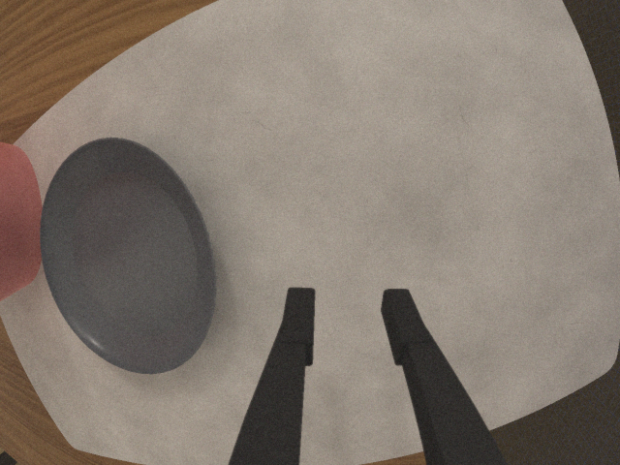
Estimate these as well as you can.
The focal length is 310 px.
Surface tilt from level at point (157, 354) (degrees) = 40
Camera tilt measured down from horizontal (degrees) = 79
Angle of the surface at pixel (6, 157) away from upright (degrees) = 8
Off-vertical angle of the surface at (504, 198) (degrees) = 90
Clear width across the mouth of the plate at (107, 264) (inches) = 6
